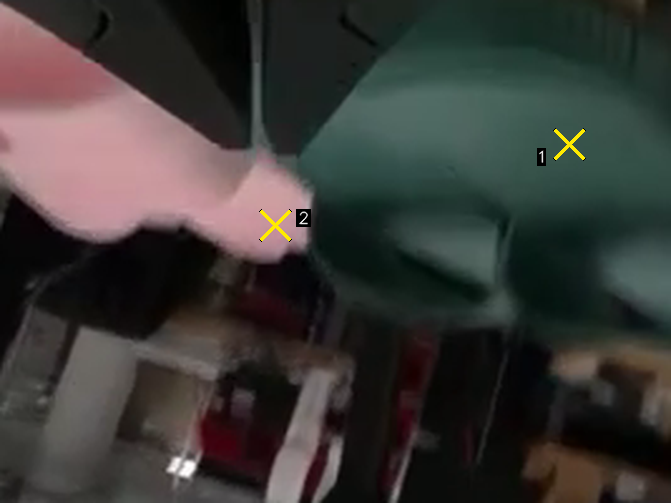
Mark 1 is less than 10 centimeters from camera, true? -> No.
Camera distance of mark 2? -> 46.3 centimeters.
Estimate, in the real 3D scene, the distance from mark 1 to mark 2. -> 25.5 centimeters.
